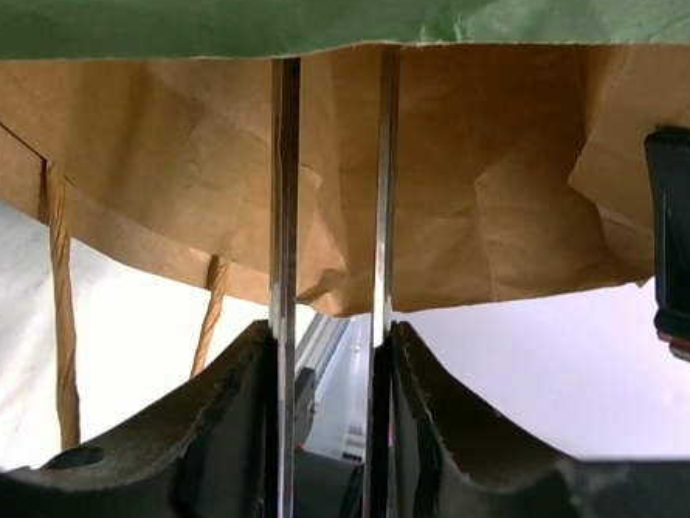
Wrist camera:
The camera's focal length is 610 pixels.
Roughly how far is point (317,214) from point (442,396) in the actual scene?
approx 14.4cm
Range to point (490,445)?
It's roughly 7.7cm from the lens.
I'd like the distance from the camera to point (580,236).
The depth is 22.9cm.
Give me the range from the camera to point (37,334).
Depth: 19.5cm.
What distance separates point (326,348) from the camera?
It's about 57.6cm away.
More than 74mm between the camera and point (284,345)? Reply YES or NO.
YES
